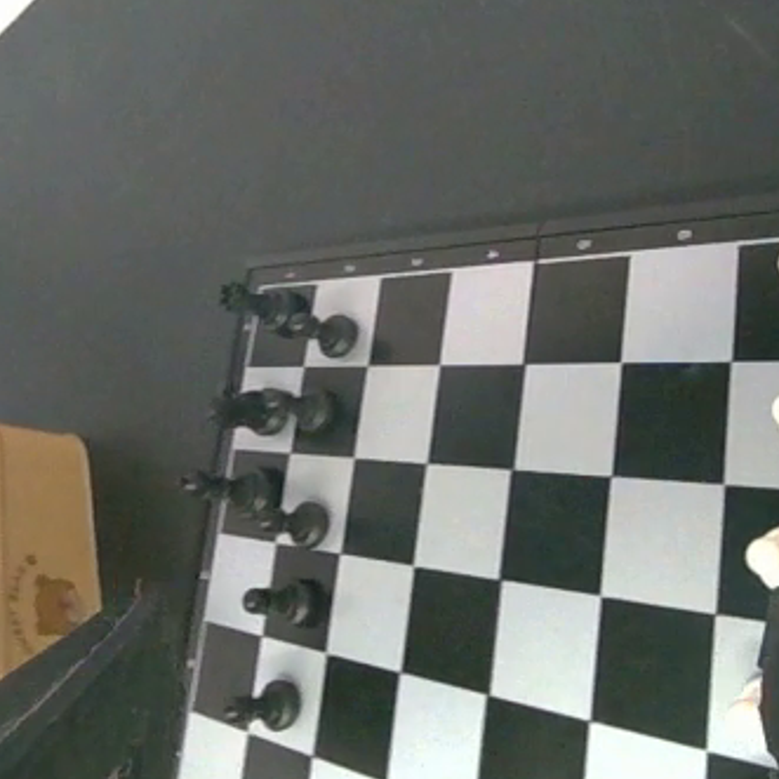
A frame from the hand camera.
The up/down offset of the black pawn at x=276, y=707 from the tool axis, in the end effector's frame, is 16.6 cm down.
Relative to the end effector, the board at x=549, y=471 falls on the right.
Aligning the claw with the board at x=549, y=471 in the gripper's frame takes 2.5 cm right and 7.9 cm down.
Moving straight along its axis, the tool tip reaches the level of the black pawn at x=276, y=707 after 13.9 cm.
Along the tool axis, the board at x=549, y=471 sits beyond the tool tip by 14.6 cm.
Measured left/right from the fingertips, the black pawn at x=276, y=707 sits 5.9 cm left.
